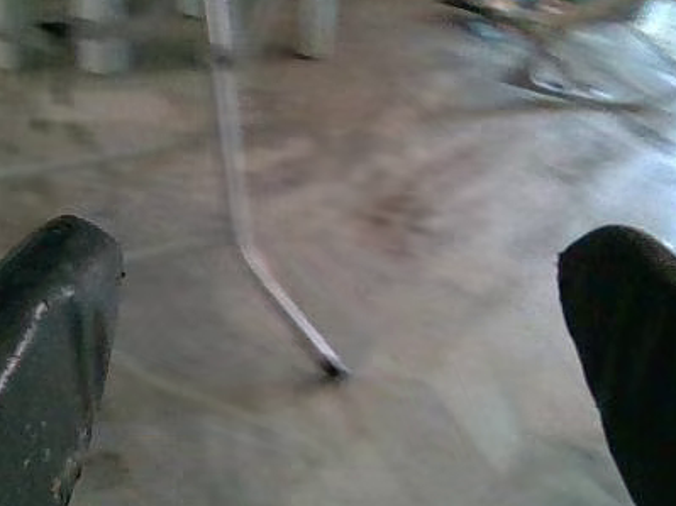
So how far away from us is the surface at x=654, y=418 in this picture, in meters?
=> About 0.082 m from the camera.
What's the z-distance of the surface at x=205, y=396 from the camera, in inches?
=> It's about 37.8 in away.
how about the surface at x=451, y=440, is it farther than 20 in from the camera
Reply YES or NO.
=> YES
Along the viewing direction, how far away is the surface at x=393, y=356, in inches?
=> It's roughly 41.3 in from the lens.
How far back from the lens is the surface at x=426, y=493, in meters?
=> Estimated at 0.907 m.
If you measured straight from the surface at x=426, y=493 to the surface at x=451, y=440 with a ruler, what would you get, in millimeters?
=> Close to 86 mm.
